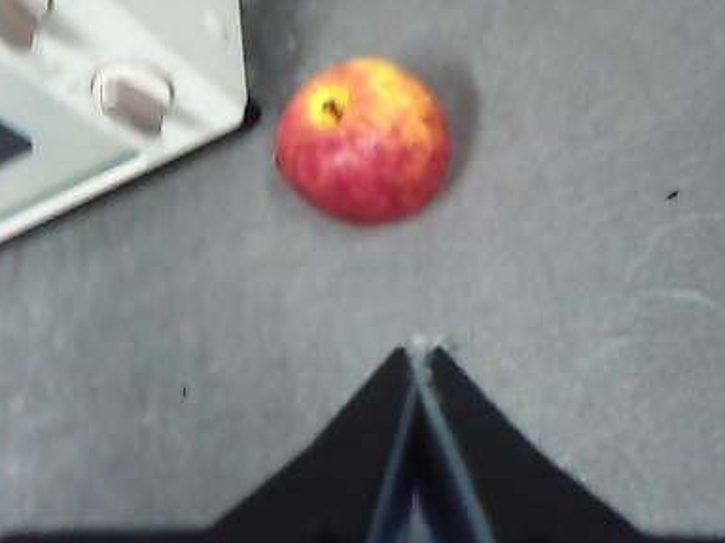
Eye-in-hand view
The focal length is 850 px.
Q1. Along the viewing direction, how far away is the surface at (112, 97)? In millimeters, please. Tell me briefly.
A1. The camera is 399 mm from the surface at (112, 97).

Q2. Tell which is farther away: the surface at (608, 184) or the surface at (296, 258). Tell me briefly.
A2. The surface at (296, 258), I'd say.

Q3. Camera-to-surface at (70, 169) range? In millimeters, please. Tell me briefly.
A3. It's about 464 mm away.

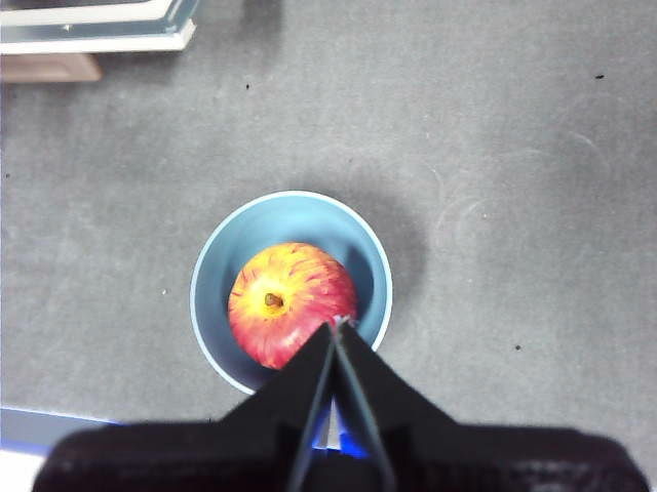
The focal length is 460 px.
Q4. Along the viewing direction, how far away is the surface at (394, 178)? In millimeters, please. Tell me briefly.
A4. The camera is 323 mm from the surface at (394, 178).

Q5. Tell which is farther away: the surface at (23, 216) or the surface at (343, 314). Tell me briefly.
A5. The surface at (23, 216), I'd say.

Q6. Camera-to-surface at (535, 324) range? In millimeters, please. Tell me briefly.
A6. It's about 288 mm away.

